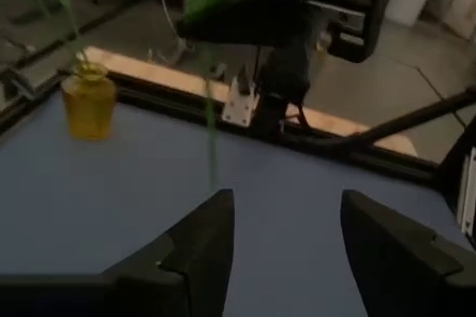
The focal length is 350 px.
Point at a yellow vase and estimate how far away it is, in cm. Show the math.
Location: (88, 87)
Edges: (88, 63), (88, 139)
Span in pixels = 139 - 63 = 76 px
Physical span ~ 11.0 cm
Distance from the camera = focal length * physical span / span in pixels = 350 * 11.0 / 76 = 50.7 cm
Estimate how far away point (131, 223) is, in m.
0.414
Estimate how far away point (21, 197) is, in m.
0.400
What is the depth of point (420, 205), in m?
0.613
